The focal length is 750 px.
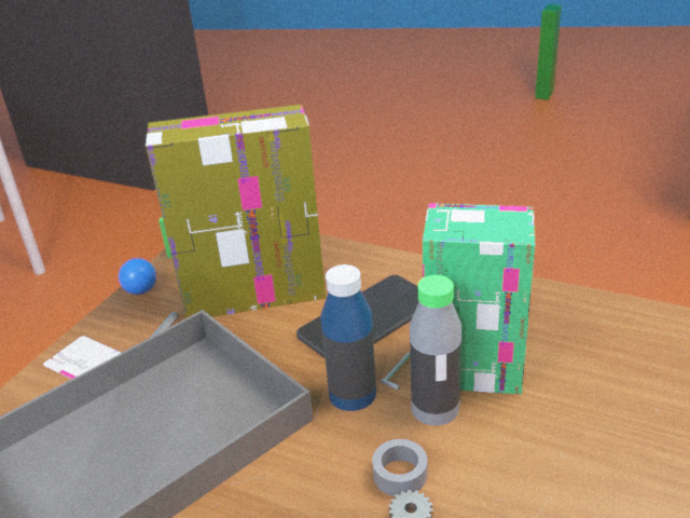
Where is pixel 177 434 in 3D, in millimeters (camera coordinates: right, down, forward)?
(-157, 164, 713)

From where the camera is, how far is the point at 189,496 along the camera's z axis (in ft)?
2.109

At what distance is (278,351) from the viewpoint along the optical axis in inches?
31.79

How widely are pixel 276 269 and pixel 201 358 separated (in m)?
0.128

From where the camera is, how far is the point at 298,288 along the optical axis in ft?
2.836

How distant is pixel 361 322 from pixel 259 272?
207mm

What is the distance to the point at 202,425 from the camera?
720 millimetres

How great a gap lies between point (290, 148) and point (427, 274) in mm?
206

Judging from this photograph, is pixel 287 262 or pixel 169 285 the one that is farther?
pixel 169 285

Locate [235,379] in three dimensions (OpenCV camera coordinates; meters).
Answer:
(-0.111, 0.122, 0.771)

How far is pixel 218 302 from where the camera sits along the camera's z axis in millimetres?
855

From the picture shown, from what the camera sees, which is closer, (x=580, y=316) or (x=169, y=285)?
(x=580, y=316)

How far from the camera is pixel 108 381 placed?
0.763 m

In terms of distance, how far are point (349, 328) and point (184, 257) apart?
0.237 metres

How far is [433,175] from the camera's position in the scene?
2.444m

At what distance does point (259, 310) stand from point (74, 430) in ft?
0.776

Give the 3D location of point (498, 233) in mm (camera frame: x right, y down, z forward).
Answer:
(133, -22, 650)

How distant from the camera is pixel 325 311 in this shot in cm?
67.9

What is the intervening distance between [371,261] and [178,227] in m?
0.254

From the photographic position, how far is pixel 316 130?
9.183 feet
